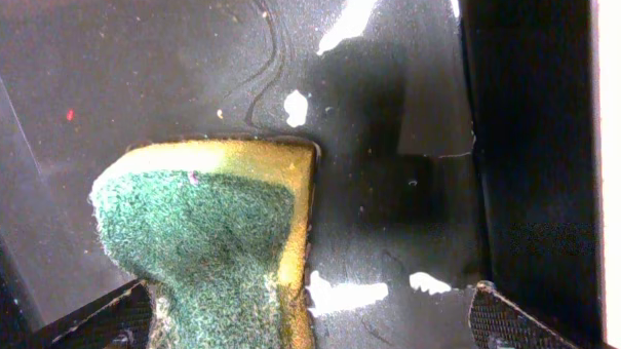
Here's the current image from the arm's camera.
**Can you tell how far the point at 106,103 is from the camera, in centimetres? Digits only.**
10.5

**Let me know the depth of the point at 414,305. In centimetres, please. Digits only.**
11.2

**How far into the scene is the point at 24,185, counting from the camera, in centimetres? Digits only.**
11.7

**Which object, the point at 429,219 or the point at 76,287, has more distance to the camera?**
point at 76,287

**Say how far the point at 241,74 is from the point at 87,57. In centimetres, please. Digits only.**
4.9

